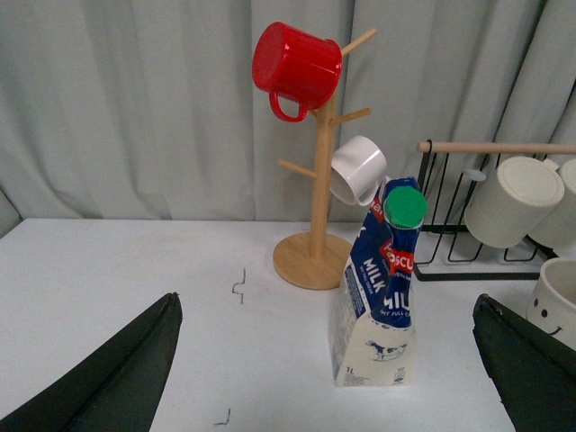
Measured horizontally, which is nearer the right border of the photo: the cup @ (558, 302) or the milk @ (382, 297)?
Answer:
the cup
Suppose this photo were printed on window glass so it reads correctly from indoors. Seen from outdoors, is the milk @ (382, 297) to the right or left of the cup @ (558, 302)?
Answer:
right
